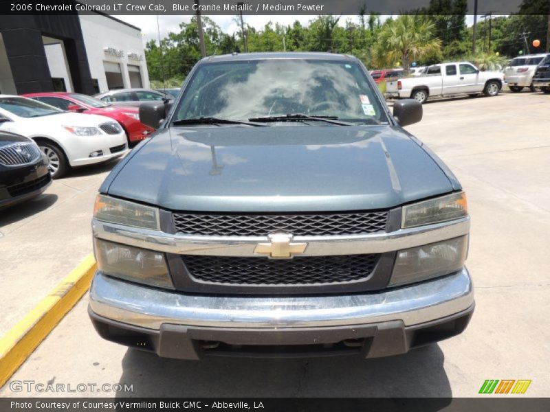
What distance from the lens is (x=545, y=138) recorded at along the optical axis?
854 centimetres

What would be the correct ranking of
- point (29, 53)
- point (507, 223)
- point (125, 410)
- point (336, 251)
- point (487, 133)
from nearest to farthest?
point (336, 251), point (125, 410), point (507, 223), point (487, 133), point (29, 53)

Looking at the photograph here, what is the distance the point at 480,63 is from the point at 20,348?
30.0 meters

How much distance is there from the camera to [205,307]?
1736mm

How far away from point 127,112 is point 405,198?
902 cm

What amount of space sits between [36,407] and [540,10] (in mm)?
71134

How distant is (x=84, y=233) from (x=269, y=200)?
3.38 metres

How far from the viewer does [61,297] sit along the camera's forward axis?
2.94 m

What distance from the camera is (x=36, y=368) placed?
2.43 m

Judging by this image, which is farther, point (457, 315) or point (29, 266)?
point (29, 266)

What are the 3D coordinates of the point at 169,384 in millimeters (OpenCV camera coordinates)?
(-582, 988, 2264)

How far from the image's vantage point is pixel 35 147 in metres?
5.47

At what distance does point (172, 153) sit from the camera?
2234 mm

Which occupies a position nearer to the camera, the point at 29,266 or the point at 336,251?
the point at 336,251

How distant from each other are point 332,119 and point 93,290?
72.3 inches

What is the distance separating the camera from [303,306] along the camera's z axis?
68.5 inches

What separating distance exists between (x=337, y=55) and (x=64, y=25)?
60.3 ft

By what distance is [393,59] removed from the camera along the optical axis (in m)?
28.2

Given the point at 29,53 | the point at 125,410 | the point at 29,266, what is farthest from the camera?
the point at 29,53

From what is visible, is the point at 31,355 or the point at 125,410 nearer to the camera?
the point at 125,410

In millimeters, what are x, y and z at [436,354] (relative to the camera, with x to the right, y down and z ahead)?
(964, 886, 2443)

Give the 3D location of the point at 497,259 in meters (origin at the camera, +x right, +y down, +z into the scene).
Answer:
(1.93, 0.46, 3.57)

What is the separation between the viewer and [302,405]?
2109 millimetres
